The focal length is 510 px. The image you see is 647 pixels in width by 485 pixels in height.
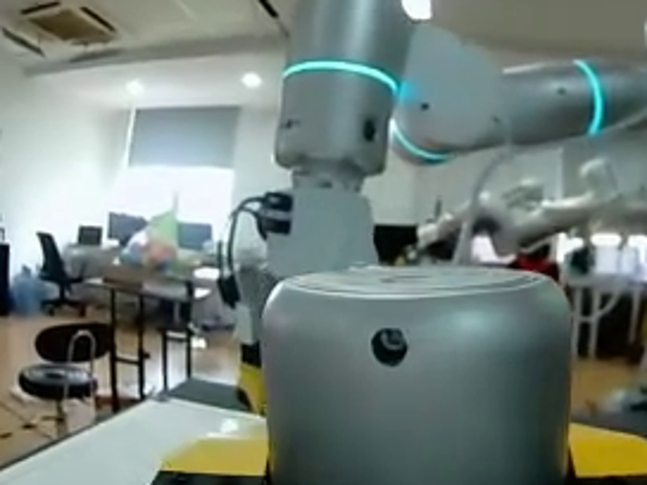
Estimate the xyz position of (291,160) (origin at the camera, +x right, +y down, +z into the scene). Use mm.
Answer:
(-27, -66, 409)

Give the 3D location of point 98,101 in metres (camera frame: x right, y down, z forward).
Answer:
(-2.677, -1.556, 5.296)

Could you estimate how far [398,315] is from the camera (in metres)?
0.07

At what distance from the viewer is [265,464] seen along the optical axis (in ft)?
0.30

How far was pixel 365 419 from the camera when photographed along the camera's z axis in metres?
0.07

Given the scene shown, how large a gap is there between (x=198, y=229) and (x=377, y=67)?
4800 millimetres

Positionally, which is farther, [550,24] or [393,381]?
[550,24]

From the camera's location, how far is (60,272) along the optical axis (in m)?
4.76

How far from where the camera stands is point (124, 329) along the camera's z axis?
4.34 m

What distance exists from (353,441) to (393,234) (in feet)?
14.89

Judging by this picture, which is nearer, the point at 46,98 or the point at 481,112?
the point at 481,112

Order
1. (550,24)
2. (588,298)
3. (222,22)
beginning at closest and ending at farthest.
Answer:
(550,24), (222,22), (588,298)

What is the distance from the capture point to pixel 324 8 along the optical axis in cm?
39.2

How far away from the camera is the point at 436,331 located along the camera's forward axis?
66 millimetres

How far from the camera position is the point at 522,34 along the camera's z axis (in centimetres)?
334.9

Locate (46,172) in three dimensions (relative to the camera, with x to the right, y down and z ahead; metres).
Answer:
(-3.027, -0.682, 4.814)

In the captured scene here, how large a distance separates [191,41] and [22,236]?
2.64 meters

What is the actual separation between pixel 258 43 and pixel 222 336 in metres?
2.75

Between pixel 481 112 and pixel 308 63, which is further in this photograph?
pixel 481 112

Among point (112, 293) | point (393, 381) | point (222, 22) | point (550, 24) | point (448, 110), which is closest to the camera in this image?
point (393, 381)

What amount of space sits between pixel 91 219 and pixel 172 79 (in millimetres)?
1907

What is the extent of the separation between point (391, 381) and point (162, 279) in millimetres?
2164

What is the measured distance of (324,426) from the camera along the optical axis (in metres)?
0.07
